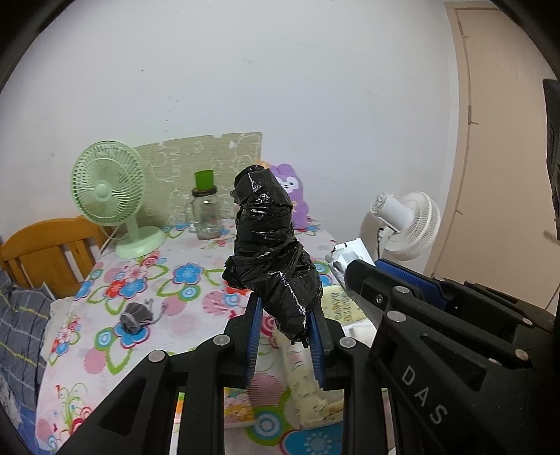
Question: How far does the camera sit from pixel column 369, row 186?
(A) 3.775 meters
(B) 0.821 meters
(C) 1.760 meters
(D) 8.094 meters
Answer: (B) 0.821 meters

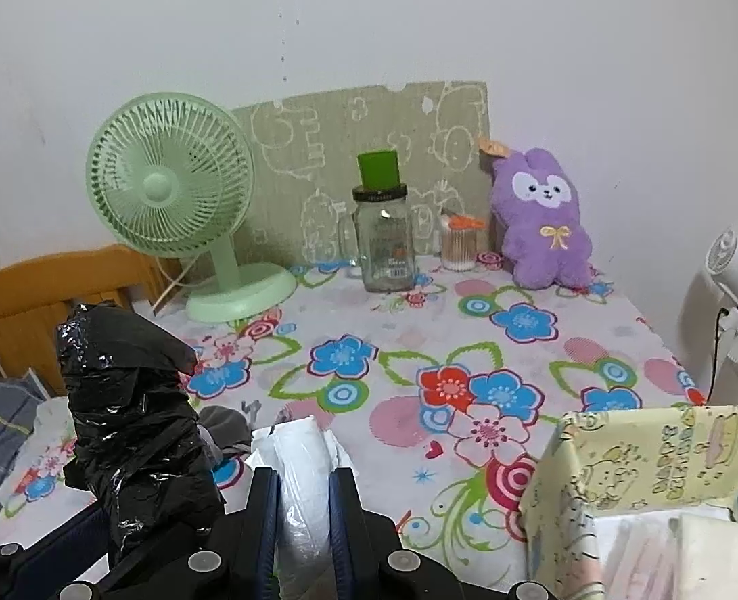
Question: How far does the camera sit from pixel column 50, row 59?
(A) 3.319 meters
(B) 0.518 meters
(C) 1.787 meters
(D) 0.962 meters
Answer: (B) 0.518 meters

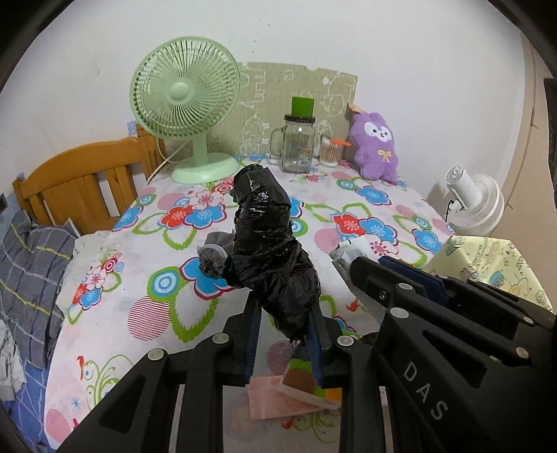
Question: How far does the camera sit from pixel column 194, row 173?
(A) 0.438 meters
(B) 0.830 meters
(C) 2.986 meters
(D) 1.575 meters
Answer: (A) 0.438 meters

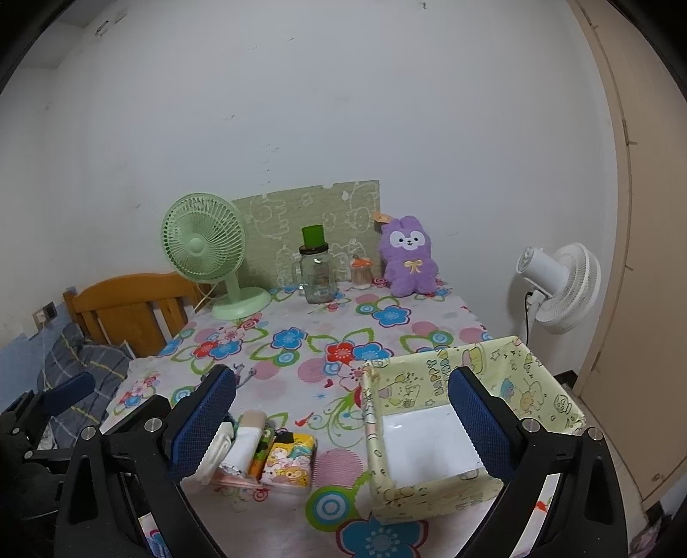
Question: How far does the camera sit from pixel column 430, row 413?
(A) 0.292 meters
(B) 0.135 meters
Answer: (A) 0.292 meters

